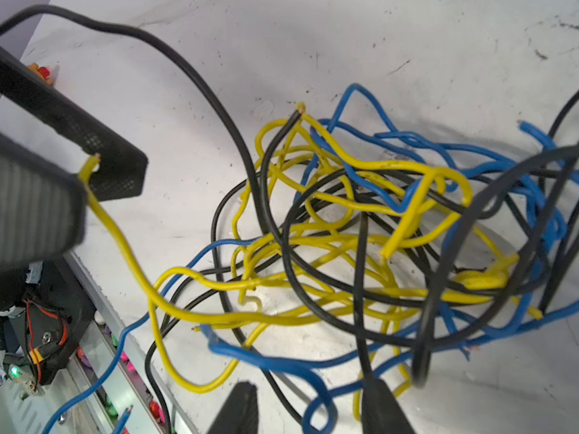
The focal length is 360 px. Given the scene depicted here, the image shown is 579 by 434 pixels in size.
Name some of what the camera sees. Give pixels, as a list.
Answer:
- black strand (360, 316)

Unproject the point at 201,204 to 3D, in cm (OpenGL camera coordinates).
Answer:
(-6.1, 0.9, -25.1)

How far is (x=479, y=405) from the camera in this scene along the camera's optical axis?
5.87 inches

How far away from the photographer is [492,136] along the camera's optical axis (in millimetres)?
163

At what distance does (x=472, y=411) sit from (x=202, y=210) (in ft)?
0.61

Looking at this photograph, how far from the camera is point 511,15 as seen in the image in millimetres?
167

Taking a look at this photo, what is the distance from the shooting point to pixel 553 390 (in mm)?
138

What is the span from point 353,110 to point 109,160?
0.431 ft

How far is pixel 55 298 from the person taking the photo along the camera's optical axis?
0.996 feet

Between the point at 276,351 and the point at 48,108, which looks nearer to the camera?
the point at 48,108

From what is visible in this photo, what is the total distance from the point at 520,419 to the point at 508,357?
0.85 inches

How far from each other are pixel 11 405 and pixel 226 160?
0.27 m

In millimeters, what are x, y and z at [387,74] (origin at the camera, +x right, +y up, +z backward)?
(56, 76, -196)

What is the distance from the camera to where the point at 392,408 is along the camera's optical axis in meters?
0.08

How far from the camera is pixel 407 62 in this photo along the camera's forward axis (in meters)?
0.19

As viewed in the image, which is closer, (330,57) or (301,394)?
(301,394)

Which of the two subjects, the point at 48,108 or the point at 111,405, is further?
the point at 111,405

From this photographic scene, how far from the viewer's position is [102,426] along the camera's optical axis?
0.866 ft
